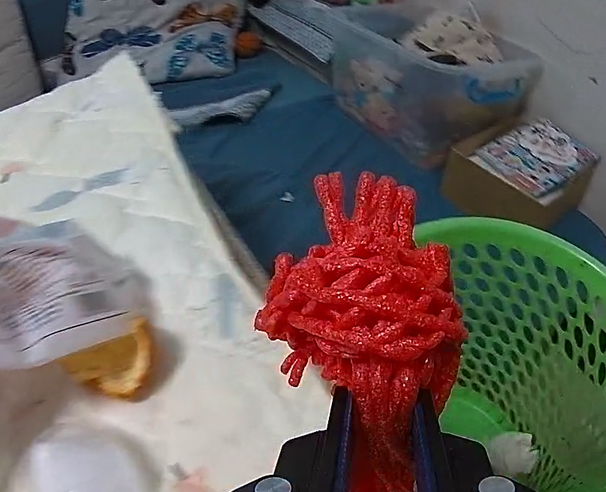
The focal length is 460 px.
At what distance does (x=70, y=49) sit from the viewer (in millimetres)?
1252

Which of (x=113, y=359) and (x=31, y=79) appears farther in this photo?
(x=31, y=79)

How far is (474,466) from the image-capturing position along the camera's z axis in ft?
0.257

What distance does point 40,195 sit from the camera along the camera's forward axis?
0.358 metres

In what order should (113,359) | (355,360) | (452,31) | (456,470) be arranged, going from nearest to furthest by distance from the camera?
(456,470) < (355,360) < (113,359) < (452,31)

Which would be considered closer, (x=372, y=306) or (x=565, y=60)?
(x=372, y=306)

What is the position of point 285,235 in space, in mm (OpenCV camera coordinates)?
(-29, -18, 780)

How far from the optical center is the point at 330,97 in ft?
3.826

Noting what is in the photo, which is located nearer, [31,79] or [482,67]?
[482,67]

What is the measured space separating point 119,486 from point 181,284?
0.426ft

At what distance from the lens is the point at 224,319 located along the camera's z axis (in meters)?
0.262

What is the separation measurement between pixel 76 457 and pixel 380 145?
0.892 m

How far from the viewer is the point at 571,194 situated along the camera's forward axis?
0.777 meters

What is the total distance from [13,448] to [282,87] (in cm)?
116.1

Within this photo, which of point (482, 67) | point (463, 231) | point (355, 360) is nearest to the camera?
point (355, 360)

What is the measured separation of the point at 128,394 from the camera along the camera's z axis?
0.708ft

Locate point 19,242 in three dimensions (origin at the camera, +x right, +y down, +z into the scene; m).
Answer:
(-0.154, -0.005, 0.217)

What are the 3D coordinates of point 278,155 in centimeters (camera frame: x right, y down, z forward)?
(-5.3, -18.8, 95.5)

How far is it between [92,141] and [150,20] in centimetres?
108.9

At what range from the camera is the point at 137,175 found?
0.371 meters

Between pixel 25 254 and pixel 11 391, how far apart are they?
0.081 metres

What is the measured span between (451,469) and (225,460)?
154 millimetres

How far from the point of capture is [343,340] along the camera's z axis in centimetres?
10.7
